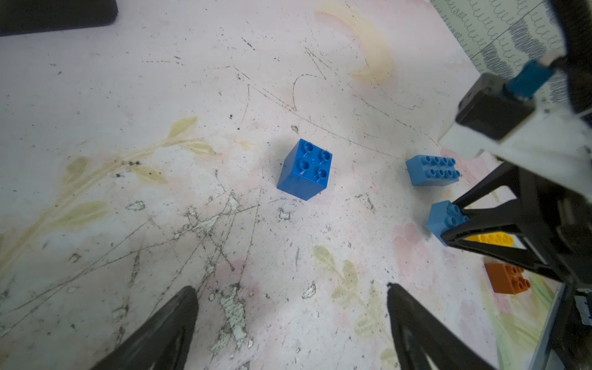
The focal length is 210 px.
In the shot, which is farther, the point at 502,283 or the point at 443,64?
the point at 443,64

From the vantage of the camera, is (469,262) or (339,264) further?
(469,262)

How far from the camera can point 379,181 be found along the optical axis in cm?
24.3

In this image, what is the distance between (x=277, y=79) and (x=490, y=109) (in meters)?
0.189

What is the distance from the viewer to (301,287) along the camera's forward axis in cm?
17.1

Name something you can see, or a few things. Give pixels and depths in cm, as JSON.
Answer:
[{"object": "dark blue brick", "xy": [304, 170], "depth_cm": 15.8}]

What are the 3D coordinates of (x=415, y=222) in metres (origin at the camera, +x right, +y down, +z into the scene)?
(0.144, 0.047, 0.243)

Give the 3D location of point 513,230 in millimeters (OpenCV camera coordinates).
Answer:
(166, 36, 155)

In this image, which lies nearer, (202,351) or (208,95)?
(202,351)

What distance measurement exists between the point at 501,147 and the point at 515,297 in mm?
249

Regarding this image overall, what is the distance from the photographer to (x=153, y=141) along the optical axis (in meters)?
0.166

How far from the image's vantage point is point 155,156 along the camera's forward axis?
16.3 cm

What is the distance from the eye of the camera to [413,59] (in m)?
0.372

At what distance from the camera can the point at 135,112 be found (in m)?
0.168

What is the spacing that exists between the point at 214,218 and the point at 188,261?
3.3 centimetres

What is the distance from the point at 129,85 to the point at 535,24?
2.442 ft

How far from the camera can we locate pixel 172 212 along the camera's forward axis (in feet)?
0.508

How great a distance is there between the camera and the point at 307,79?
0.833 ft
